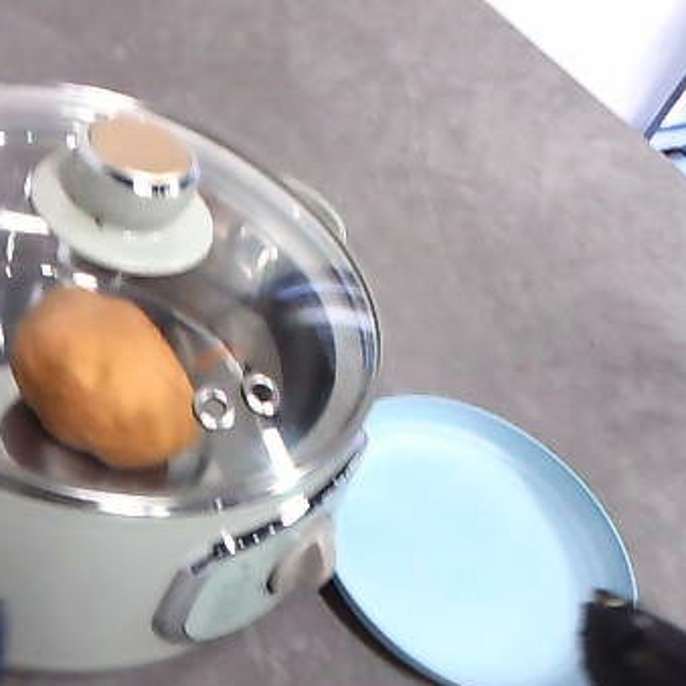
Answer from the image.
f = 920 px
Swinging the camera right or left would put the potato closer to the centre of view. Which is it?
left
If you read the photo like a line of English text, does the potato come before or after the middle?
before
